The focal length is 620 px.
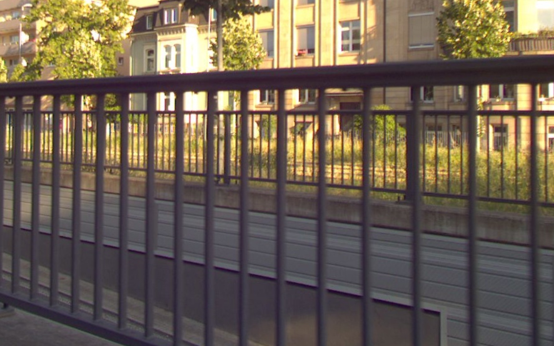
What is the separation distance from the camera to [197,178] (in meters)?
10.5

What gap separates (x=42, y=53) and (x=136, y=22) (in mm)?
12847

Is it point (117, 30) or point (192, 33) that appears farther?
point (117, 30)

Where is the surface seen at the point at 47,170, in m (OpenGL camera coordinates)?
(-3.89, 0.00, -10.21)

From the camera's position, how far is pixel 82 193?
9684mm

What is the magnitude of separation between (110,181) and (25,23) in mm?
51710

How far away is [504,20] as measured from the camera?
22281mm

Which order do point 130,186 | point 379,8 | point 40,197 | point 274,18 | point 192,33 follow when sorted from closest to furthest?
1. point 130,186
2. point 40,197
3. point 379,8
4. point 274,18
5. point 192,33

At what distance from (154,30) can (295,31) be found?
13.2m

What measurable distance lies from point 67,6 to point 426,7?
30559mm

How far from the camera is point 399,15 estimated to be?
141 ft

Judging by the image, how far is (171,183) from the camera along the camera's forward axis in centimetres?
873

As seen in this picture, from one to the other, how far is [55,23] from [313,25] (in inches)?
892

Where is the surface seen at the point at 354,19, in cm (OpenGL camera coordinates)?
(540, 1058, -4491)

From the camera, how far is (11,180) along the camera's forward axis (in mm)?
10740

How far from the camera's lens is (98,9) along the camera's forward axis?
52762 millimetres

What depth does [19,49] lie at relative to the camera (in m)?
63.7

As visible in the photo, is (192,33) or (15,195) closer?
(15,195)

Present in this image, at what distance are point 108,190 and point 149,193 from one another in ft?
3.01

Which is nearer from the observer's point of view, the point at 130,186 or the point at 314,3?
the point at 130,186

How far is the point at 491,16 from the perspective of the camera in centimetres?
2110

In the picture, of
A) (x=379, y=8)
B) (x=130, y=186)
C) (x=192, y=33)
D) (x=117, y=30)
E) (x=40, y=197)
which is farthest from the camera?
(x=117, y=30)

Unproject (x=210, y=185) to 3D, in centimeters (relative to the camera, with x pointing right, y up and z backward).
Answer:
(-90, -17, -837)
